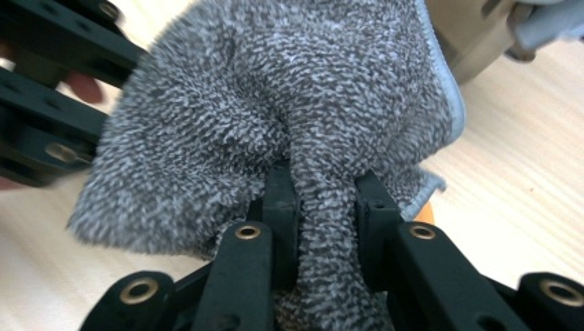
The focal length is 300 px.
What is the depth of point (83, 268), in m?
0.172
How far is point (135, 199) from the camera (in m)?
0.081
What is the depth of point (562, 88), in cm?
31.4
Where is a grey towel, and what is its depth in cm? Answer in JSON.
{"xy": [276, 117], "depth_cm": 8.8}
